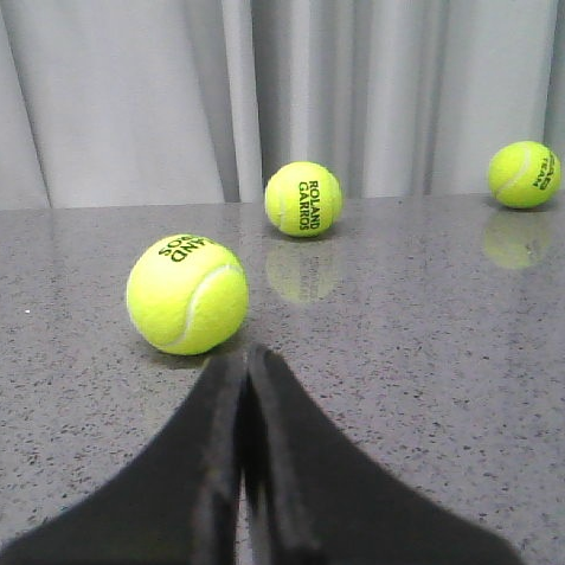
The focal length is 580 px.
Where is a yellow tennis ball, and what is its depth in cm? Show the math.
Position in the image: (302, 196)
Edges: (265, 198), (341, 198)
Size in pixels = 341 − 265 = 76 px
True size ≈ 6.6 cm
Depth = focal length × true size / size in pixels = 580 × 6.6 / 76 = 50.4 cm
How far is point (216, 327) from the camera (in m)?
0.313
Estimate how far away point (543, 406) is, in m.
0.276
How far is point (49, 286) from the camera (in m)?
0.452
